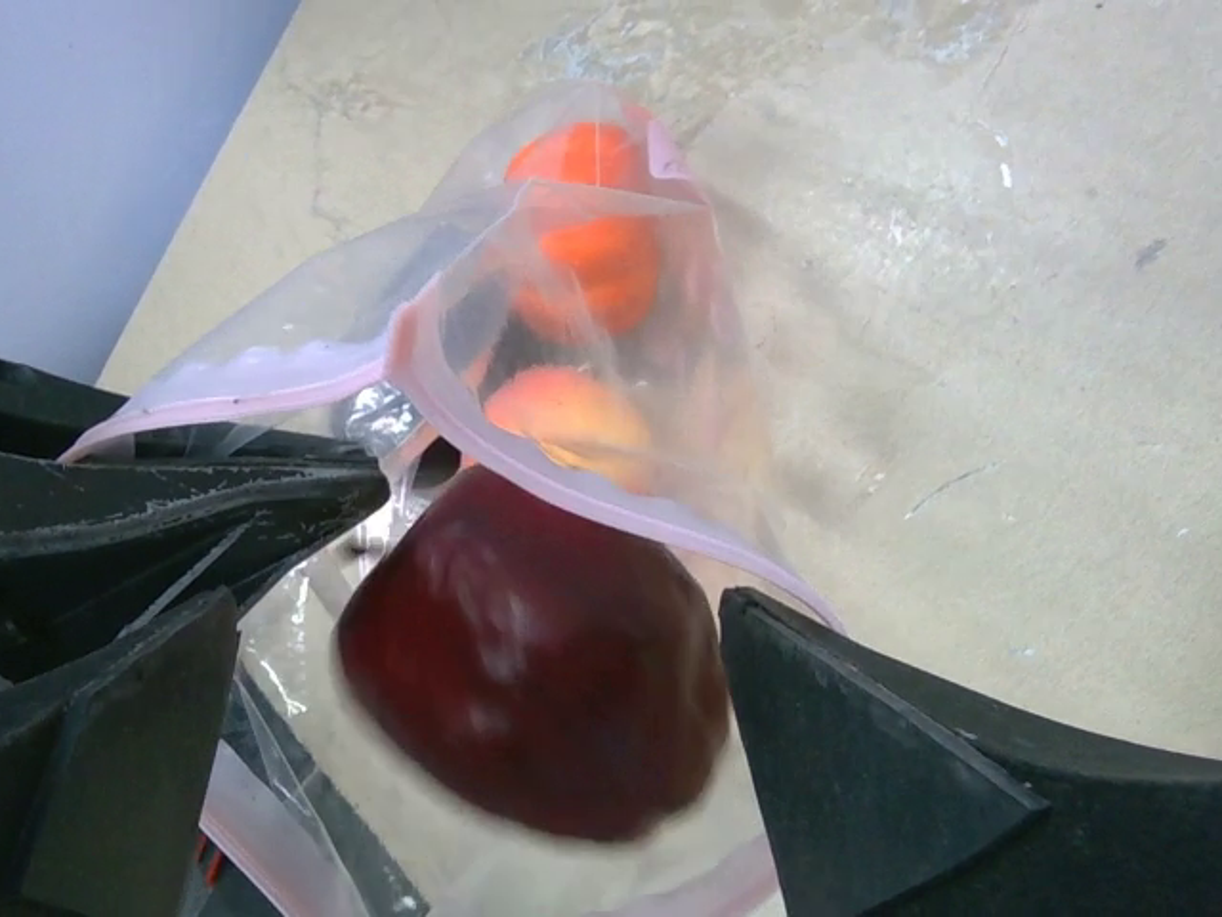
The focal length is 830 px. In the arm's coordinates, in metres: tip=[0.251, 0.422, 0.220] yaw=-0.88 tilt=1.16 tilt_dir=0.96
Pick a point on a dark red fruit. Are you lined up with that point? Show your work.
Dark red fruit: at (526, 625)
Going straight down, the gripper lands at: (478, 616)
Gap right in the image ≈ 0.008 m
Gap up in the image ≈ -0.001 m
Image right, in the arm's axes = (cos(yaw), sin(yaw)) = (cos(-0.88), sin(-0.88)) = (0.637, -0.771)
Image up, in the arm's axes = (-sin(yaw), cos(yaw)) = (0.771, 0.637)
Move = gap right × image right + gap up × image up = 0.008 × (0.637, -0.771) + (-0.001) × (0.771, 0.637) = (0.004, -0.007) m
New position = tip + move = (0.251, 0.422) + (0.004, -0.007) = (0.255, 0.415) m
Distance to move = √(0.004² + (-0.007)²) = 0.008 m
Lined up (within 0.02 m)? 0.008 < 0.02, so yes
